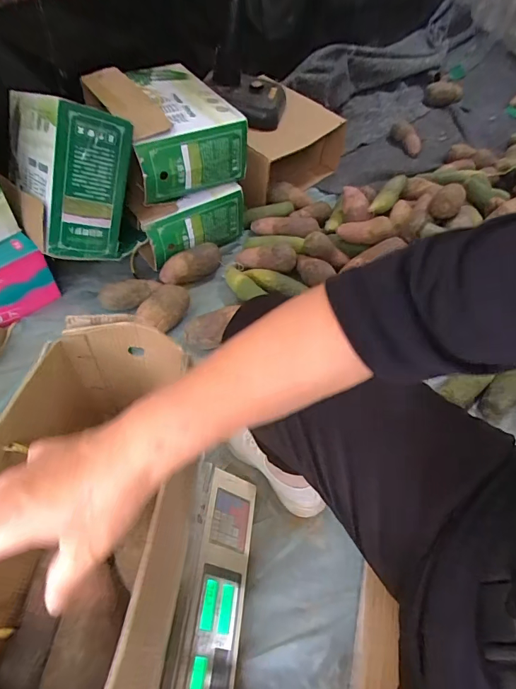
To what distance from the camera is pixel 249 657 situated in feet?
1.81

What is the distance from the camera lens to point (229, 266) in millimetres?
1014

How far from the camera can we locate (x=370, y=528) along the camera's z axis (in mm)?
379

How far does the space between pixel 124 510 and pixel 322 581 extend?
51.0 cm

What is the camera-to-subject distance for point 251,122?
3.676ft

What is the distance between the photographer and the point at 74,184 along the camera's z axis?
752mm

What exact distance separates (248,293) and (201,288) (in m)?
0.12

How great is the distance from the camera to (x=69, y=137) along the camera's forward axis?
0.71 meters

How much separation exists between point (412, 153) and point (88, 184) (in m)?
1.22

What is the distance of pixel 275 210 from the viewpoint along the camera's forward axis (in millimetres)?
1129

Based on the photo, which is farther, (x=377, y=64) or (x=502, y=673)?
(x=377, y=64)

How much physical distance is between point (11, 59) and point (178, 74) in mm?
496

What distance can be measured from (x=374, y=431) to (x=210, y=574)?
0.35 m

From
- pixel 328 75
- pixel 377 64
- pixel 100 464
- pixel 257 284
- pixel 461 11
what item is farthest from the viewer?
pixel 461 11

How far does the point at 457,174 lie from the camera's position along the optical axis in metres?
1.30

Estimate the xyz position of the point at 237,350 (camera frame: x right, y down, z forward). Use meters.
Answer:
(-0.013, 0.004, 0.251)

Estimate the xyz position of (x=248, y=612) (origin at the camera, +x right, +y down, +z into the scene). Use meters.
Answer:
(-0.014, 0.389, 0.584)

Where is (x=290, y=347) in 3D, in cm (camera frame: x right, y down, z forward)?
(2.0, 0.2, 25.0)

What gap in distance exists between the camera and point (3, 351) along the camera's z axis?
2.663ft

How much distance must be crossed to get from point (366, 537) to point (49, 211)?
0.75 meters

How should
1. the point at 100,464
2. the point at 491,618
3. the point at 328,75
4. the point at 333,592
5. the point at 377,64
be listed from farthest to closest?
the point at 377,64 → the point at 328,75 → the point at 333,592 → the point at 491,618 → the point at 100,464

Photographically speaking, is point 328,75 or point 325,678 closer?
point 325,678

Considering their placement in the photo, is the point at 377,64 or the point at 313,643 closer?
the point at 313,643
